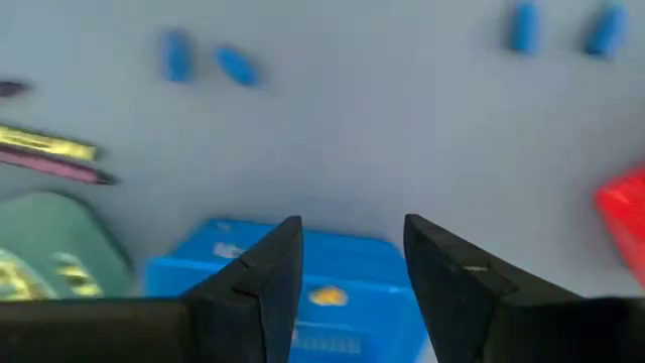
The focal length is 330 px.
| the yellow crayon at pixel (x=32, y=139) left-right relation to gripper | left |
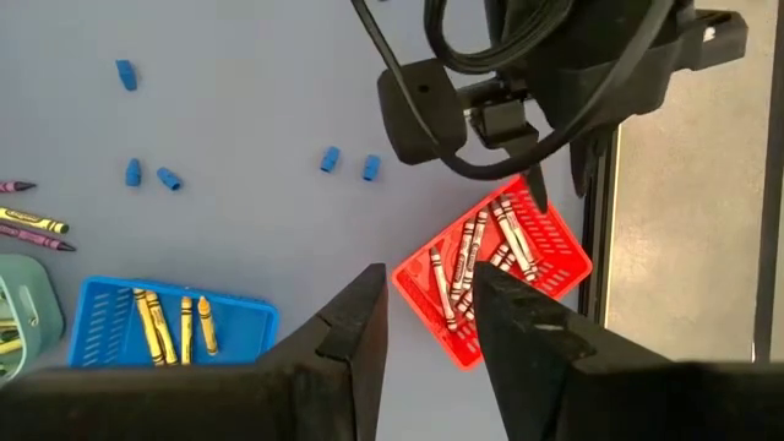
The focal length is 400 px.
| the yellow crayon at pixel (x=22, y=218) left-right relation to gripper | left |
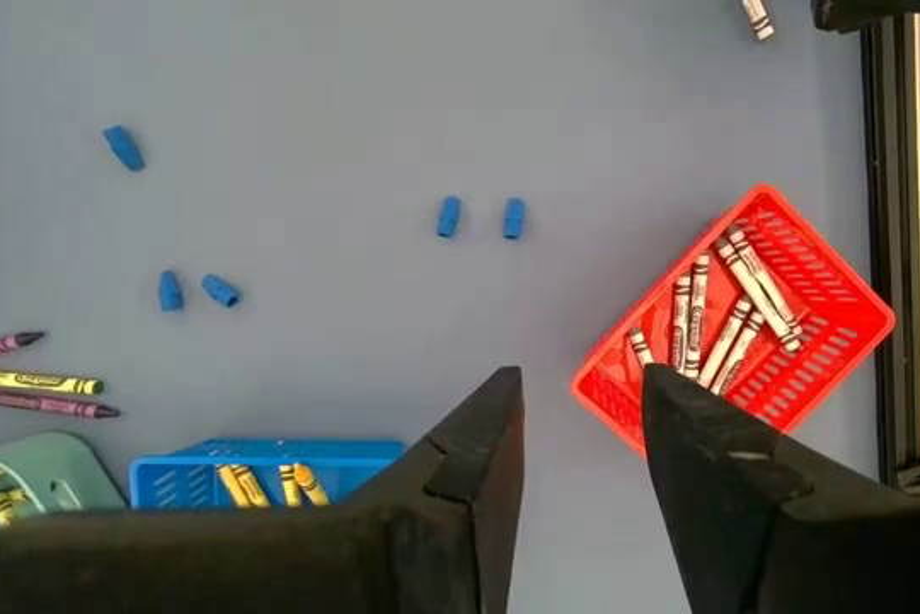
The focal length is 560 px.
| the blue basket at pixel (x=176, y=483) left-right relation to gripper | left |
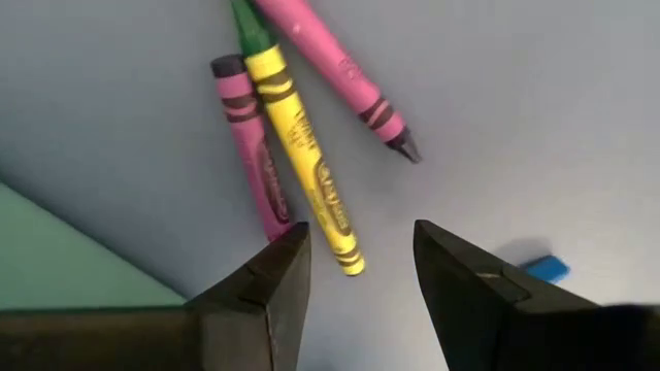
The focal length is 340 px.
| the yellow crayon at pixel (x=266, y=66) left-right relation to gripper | left |
